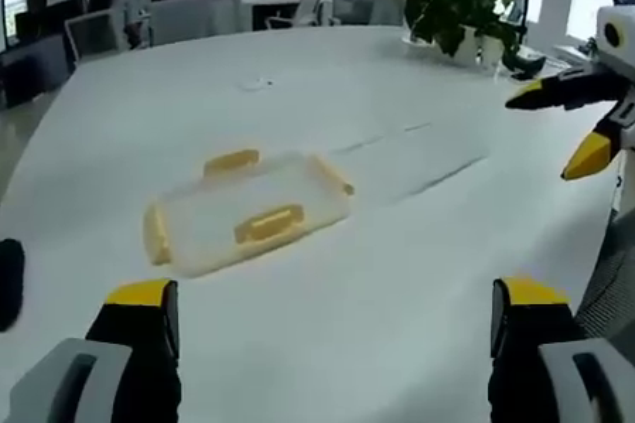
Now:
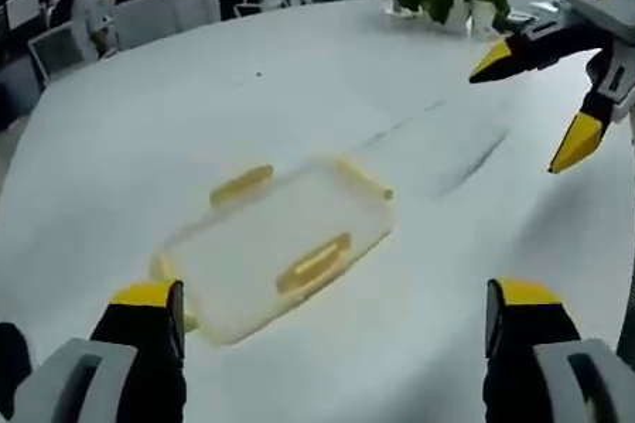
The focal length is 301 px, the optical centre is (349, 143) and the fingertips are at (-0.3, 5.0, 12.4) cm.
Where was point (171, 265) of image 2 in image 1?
[162, 215]
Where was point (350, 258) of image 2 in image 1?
[302, 229]
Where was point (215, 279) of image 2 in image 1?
[191, 228]
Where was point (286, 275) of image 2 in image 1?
[243, 226]
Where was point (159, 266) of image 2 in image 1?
[152, 214]
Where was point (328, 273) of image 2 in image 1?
[281, 235]
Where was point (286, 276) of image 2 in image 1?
[243, 227]
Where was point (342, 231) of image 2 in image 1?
[297, 203]
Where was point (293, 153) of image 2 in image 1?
[282, 146]
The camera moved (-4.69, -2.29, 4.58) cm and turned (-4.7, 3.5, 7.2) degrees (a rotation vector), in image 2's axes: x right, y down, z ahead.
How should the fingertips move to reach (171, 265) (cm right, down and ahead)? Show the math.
Same point in image 1: (162, 215)
Lens distortion: too large to triangulate
Depth ~ 18.9 cm
Right of the camera ~ -13.7 cm
Down from the camera ~ 9.4 cm
From the fingertips = (right, down, depth) - fingertips = (-13.7, 9.4, 18.9) - (-0.3, 5.0, 12.4) = (-13.4, 4.4, 6.5) cm
Between the fingers? no
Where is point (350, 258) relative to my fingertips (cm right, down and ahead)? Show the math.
Same point in image 1: (302, 229)
Lens distortion: small
Without the rotation = (302, 229) rotated by (4.7, -3.5, -7.2) degrees = (294, 210)
Disparity in x = 294 - 350 = -56 px
Pixels from centre = 294 - 349 = -55 px
Depth = (focal length * move right - pixels from centre * move ahead) / disparity = (301 * (-4.69) - (-55) * 4.58) / (-56) = (-1411.69 - (-251.9)) / (-56) = -1159.79 / (-56) = 20.7 cm
Right of the camera ~ 0.1 cm
Down from the camera ~ 8.3 cm
From the fingertips = (right, down, depth) - fingertips = (0.1, 8.3, 20.7) - (-0.3, 5.0, 12.4) = (0.4, 3.3, 8.3) cm
Between the fingers? no
